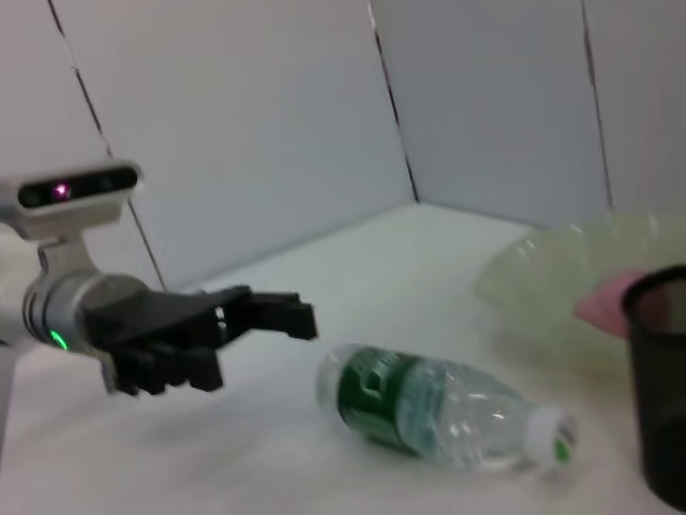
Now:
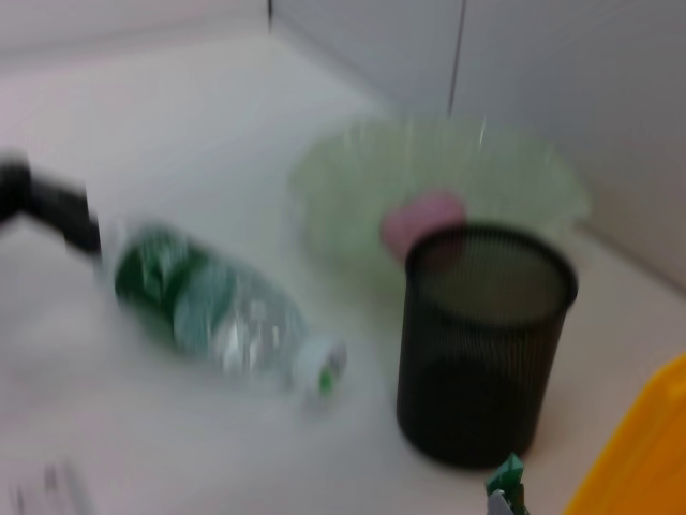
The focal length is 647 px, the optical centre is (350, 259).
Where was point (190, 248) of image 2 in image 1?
[399, 355]
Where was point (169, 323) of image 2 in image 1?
[391, 422]
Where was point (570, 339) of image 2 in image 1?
out of view
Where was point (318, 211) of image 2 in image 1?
[508, 313]
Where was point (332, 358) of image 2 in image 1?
[564, 429]
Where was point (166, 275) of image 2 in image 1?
[383, 378]
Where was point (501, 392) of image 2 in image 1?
out of view
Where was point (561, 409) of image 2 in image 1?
out of view
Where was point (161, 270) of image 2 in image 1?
[377, 379]
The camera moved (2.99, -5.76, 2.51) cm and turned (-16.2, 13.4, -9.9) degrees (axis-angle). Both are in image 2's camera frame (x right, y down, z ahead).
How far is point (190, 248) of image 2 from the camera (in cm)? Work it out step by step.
In image 1: (399, 355)
Lens distortion: small
Corrected for the turn = (399, 355) rotated by (16.2, -13.4, 9.9) degrees = (245, 165)
Parallax in y = 165 − 248 = -83 px
Pixels from centre = 165 − 259 = -94 px
Depth = (focal length × move down − pixels from centre × move ahead) ÷ parallax = (647 × (-5.76) − (-94) × 2.51) ÷ (-83) = (-3726.72 − (-235.94)) ÷ (-83) = -3490.78 ÷ (-83) = 42.1 cm
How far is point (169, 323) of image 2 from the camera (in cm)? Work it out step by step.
In image 1: (391, 422)
Lens distortion: small
Corrected for the turn = (391, 422) rotated by (16.2, -13.4, 9.9) degrees = (227, 228)
Parallax in y = 228 − 323 = -95 px
Pixels from centre = 228 − 259 = -31 px
Depth = (focal length × move down − pixels from centre × move ahead) ÷ parallax = (647 × (-5.76) − (-31) × 2.51) ÷ (-95) = (-3726.72 − (-77.81)) ÷ (-95) = -3648.91 ÷ (-95) = 38.4 cm
